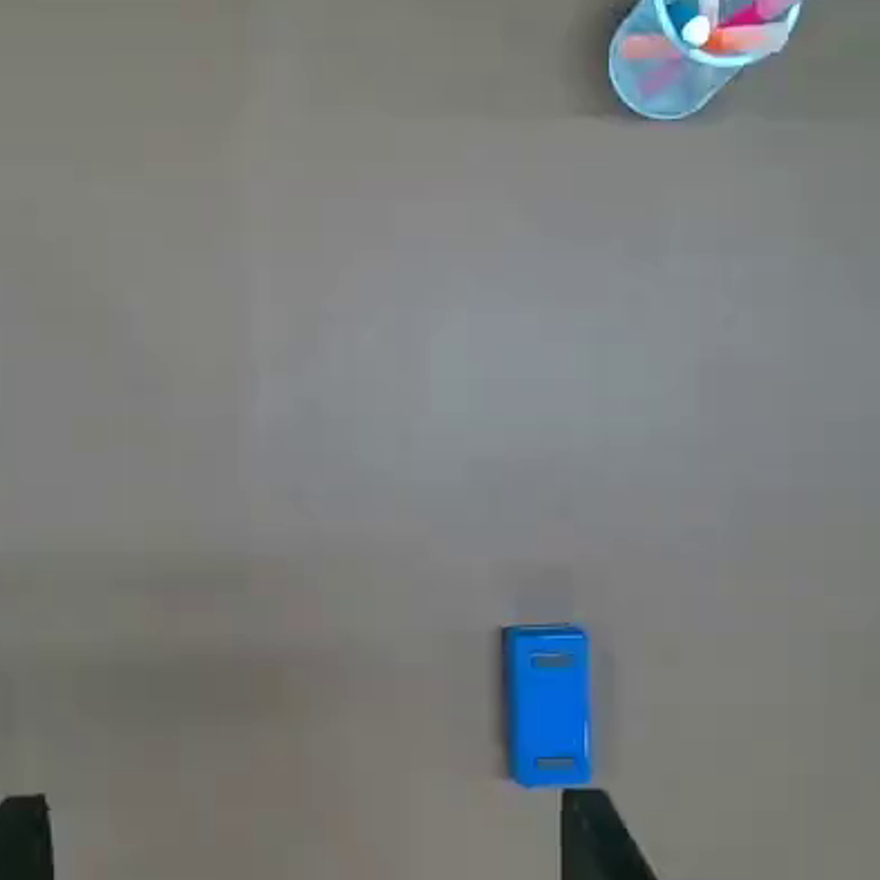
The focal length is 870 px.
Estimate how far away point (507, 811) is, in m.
0.634
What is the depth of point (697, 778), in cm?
63.4
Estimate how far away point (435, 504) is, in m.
0.624
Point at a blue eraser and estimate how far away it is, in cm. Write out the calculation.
Position in the image: (545, 657)
Edge pixels: (545, 625), (551, 784)
Span in the image = sqrt((551 - 545)**2 + (784 - 625)**2) = 159 px
True span ~ 11.2 cm
Distance = focal length * true span / span in the image = 870 * 11.2 / 159 = 61.3 cm
